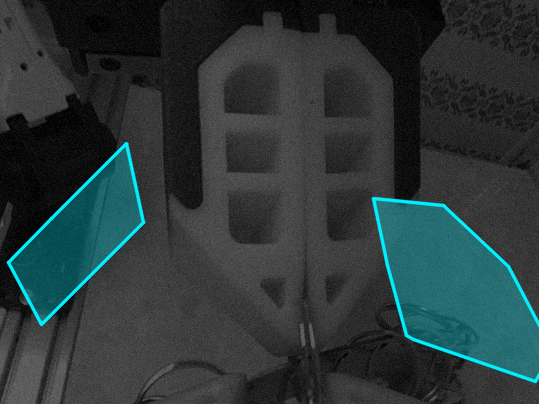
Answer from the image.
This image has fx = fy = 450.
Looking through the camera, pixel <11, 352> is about 38.0 cm away.
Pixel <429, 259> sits 60.0 cm from the camera.
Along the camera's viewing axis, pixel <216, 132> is 8.5 cm out.
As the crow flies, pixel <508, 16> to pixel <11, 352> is 75.3 cm.
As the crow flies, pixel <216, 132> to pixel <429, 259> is 56.9 cm.
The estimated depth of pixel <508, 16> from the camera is 66.4 cm.
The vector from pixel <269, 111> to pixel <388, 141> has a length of 2.5 cm.
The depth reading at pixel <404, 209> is 9.5 cm.
